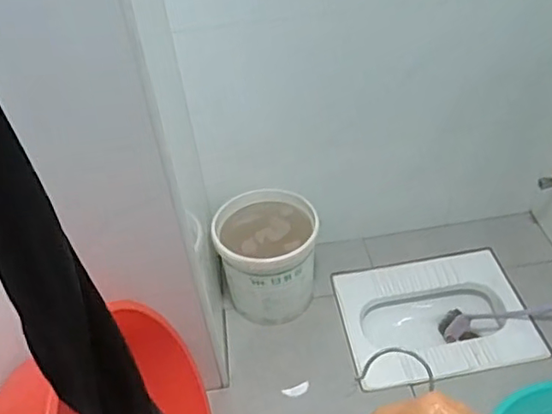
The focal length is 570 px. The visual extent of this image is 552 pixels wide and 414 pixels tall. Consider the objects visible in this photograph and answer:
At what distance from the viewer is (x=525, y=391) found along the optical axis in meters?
1.304

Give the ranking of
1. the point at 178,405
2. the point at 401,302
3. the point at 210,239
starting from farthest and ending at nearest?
the point at 401,302
the point at 210,239
the point at 178,405

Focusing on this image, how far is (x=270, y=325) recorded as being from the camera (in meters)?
1.697

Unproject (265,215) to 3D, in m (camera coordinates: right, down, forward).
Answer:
(-0.030, 0.027, 1.708)

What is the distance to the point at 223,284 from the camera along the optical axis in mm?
1767

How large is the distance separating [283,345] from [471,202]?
895 mm

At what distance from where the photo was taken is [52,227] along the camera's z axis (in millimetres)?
477

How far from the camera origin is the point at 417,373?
1.513 m

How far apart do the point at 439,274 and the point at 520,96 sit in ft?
2.053

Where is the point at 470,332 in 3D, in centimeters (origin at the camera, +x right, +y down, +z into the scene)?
(61.0, 39.4, 176.7)

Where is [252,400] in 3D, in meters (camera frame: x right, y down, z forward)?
(-0.066, 0.554, 1.640)

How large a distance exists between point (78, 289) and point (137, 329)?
2.668 ft

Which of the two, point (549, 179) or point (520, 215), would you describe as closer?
point (549, 179)

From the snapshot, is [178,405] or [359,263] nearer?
[178,405]

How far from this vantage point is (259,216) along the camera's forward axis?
1.712 meters

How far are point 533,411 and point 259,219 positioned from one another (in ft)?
2.896

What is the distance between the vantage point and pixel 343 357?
1632 mm

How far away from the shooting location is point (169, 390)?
54.02 inches

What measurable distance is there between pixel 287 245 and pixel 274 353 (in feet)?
1.105

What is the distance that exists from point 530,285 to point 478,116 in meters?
0.601

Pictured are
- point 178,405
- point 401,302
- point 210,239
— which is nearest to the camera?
point 178,405

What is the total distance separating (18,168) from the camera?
1.442 feet
